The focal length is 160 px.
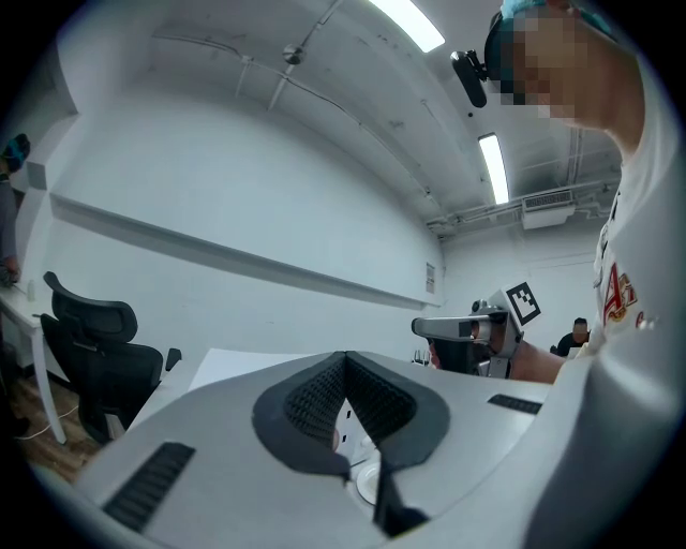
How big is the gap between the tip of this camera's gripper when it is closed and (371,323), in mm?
1965

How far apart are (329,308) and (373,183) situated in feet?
5.728

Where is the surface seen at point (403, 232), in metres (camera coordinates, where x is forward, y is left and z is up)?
(2.370, -0.936, 0.630)

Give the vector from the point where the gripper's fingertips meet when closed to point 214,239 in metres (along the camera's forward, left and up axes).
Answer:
(0.824, 0.889, 0.283)

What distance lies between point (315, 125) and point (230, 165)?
111.8 cm

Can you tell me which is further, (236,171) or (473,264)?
(473,264)

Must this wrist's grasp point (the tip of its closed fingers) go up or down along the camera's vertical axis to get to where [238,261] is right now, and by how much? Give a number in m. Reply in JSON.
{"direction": "up", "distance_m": 0.146}

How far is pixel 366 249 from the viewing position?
181.5cm

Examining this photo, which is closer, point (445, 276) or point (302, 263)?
point (302, 263)

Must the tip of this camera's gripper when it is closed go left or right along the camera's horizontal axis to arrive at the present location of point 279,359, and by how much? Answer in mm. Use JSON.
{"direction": "left", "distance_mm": 202}

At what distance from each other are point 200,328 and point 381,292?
1841 millimetres

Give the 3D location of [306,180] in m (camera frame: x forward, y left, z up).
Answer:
(1.418, 0.355, 0.891)

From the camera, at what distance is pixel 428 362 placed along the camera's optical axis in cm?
234.7

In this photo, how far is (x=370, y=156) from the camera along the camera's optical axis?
1820mm

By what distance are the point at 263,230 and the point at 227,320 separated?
743 millimetres

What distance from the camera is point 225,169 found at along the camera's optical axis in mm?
973

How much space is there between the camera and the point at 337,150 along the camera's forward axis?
170.7 centimetres

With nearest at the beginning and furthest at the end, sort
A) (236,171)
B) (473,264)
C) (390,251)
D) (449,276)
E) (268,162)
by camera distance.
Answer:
(236,171) < (268,162) < (390,251) < (473,264) < (449,276)

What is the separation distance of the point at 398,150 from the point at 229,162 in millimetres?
1966

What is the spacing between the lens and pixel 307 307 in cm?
147.0

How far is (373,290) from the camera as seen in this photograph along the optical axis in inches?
74.28

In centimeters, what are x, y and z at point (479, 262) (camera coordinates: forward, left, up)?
(267.6, -274.2, 21.5)

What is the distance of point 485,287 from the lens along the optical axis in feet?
8.230

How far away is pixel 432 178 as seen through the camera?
2133 mm

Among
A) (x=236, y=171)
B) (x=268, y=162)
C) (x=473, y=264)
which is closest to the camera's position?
(x=236, y=171)

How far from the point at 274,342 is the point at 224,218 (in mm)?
1057

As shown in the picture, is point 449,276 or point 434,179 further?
point 449,276
